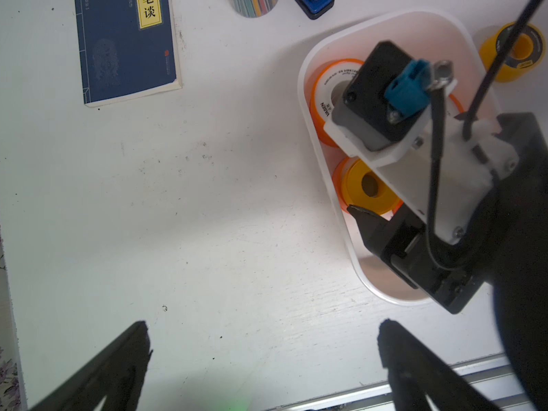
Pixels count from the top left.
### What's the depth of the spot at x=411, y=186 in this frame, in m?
I'd say 0.108 metres.

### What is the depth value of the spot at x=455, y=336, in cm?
The camera is 25.8 centimetres from the spot at x=455, y=336.

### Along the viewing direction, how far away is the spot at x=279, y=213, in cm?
The depth is 27.7 centimetres.

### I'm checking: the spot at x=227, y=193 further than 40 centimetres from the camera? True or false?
False.

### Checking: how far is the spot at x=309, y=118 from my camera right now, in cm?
The spot at x=309, y=118 sits about 21.5 centimetres away.

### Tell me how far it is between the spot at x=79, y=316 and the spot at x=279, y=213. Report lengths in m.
My estimate is 0.278 metres.

